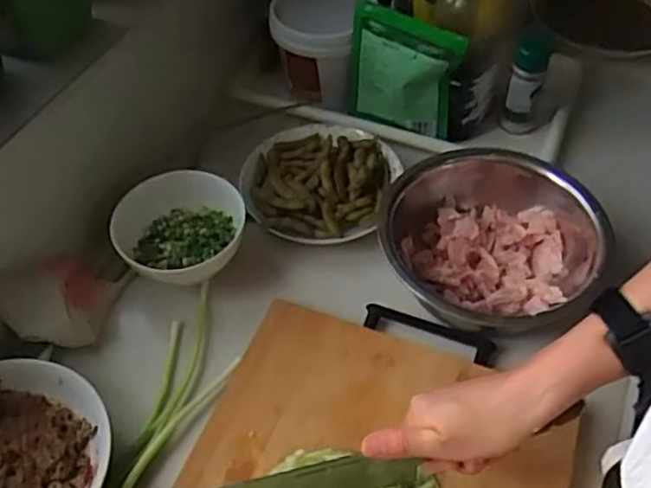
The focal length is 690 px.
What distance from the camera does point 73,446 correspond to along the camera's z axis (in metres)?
0.571

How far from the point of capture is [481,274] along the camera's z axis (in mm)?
682

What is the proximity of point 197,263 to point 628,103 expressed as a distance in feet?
1.947

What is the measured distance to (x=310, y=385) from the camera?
0.615 metres

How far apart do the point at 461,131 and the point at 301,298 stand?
0.297 meters

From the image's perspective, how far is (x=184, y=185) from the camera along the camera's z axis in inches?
28.04

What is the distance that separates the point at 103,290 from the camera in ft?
2.239

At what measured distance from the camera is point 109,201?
0.872 meters

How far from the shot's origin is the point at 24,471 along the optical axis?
53.9 centimetres

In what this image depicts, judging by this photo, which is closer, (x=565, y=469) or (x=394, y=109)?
(x=565, y=469)

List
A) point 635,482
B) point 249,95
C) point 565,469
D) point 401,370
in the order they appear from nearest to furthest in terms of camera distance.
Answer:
1. point 635,482
2. point 565,469
3. point 401,370
4. point 249,95

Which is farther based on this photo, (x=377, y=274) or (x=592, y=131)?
(x=592, y=131)

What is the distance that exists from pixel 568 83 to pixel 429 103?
0.216 metres

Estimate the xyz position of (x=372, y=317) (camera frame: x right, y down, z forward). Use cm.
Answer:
(4.6, 7.1, 67.1)

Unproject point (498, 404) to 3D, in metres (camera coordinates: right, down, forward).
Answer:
(0.114, 0.106, 0.455)

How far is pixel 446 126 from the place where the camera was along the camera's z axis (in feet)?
2.684

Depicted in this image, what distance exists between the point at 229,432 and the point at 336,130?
1.282 ft

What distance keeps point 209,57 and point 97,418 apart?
1.565ft

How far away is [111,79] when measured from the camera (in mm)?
785

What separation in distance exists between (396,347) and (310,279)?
0.126m

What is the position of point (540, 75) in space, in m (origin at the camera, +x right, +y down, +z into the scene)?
(0.248, -0.194, 0.792)

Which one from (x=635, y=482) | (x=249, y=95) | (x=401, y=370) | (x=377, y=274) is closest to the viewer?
(x=635, y=482)

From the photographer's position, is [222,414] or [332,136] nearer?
[222,414]
